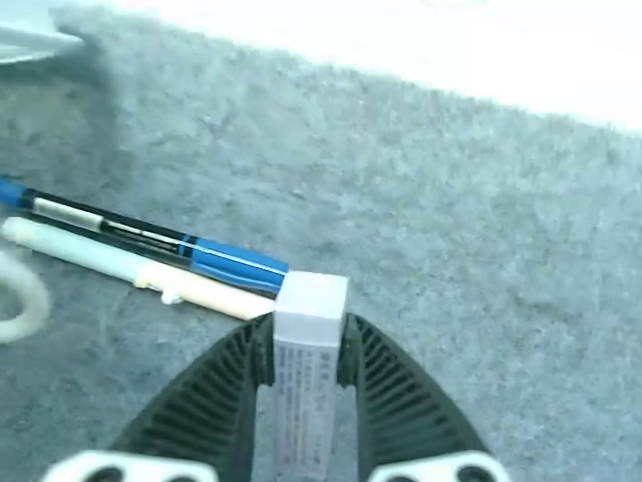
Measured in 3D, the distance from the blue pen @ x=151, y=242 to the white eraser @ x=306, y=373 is 10.5cm.
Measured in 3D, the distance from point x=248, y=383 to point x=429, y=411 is 4.0cm.
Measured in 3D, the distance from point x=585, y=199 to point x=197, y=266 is 16.8cm.
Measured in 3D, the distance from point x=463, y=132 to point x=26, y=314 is 21.0cm.
